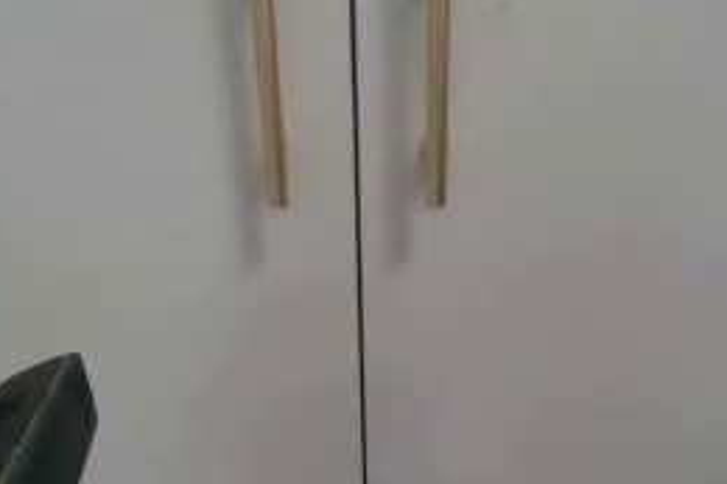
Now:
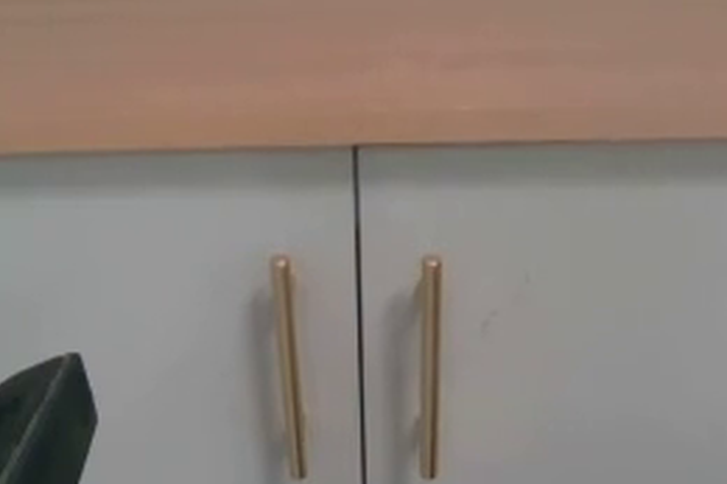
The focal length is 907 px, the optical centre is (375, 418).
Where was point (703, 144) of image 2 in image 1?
out of view
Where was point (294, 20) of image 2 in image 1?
out of view
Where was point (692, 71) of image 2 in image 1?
out of view
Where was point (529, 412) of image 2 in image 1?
[554, 132]
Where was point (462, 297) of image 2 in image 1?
out of view
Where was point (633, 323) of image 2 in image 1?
[679, 4]
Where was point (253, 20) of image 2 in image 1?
out of view
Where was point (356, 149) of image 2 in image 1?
out of view
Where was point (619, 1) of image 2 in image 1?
out of view
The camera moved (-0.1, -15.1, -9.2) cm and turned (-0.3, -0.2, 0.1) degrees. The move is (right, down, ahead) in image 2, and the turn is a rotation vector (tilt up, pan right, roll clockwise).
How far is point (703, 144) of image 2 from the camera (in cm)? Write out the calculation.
Same point in image 1: out of view, so can't triangulate
Depth ~ 47.0 cm
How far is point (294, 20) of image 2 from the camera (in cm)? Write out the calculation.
Same point in image 1: out of view, so can't triangulate
Depth ~ 65.0 cm
